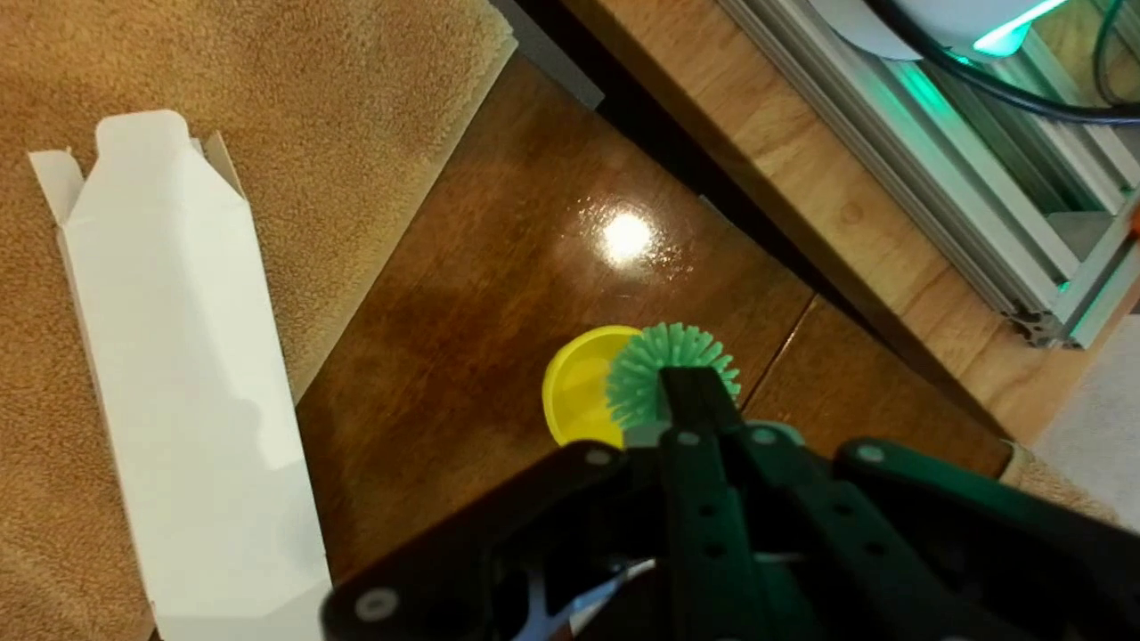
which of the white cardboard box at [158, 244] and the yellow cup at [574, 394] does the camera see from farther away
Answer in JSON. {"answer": "yellow cup"}
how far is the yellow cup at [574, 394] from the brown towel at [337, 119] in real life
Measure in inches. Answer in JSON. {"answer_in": 6.0}
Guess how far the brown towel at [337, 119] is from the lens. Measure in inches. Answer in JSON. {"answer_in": 10.6}
